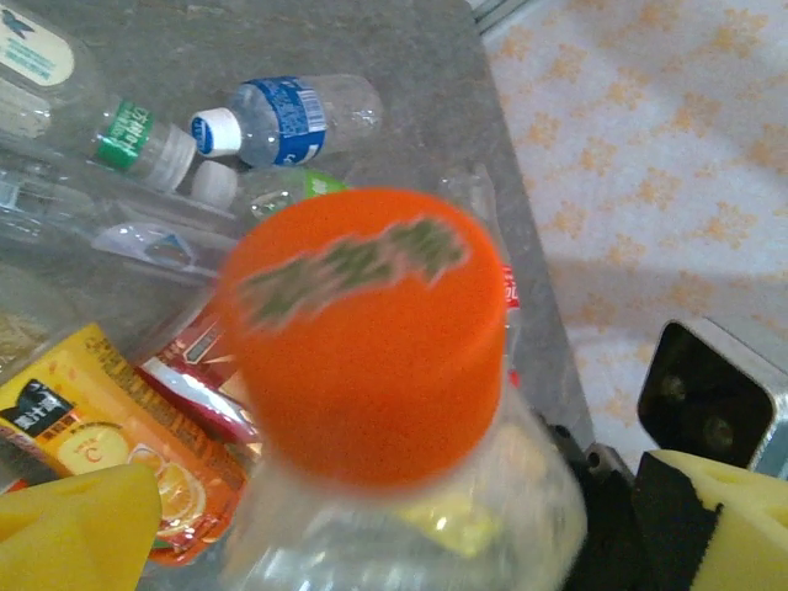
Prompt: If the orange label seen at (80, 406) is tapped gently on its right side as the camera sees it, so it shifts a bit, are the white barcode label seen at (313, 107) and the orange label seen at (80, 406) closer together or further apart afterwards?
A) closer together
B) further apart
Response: B

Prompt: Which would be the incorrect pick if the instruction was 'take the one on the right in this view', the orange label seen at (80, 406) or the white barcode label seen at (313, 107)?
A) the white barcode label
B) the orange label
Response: B

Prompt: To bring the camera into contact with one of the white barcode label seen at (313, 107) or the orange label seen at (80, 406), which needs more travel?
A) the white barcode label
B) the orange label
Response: A

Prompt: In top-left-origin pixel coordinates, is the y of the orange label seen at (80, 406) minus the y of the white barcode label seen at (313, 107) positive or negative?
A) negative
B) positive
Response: B

